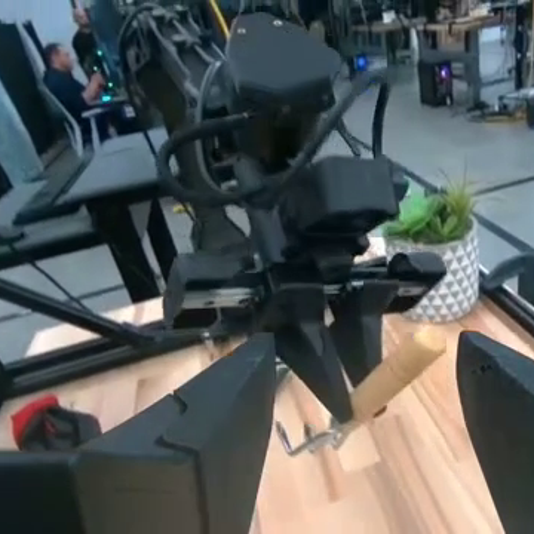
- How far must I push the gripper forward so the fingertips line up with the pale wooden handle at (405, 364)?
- 9.4 centimeters
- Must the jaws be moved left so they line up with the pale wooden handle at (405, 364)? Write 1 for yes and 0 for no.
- 0
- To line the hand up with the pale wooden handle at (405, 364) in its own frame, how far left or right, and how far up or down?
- 2.6 centimeters to the right and 6.1 centimeters down
